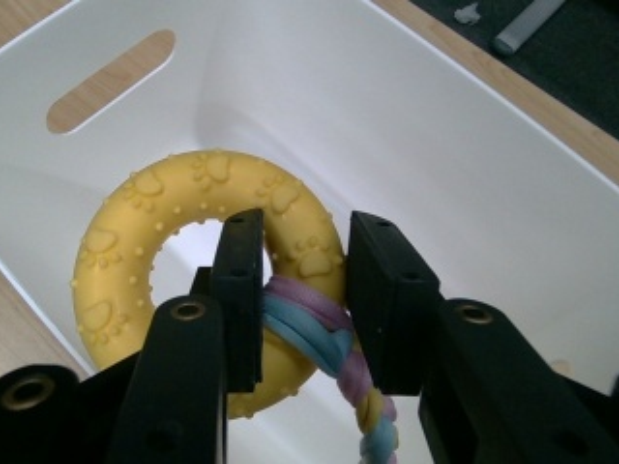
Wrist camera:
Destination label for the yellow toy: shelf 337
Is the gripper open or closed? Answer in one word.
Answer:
Closed
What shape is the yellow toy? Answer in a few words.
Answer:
A round ring
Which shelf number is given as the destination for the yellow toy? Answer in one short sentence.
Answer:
The yellow toy should go to shelf 337.
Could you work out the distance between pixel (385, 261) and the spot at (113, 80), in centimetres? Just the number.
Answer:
32.2
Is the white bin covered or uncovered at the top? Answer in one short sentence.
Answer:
The white bin is uncovered at the top.
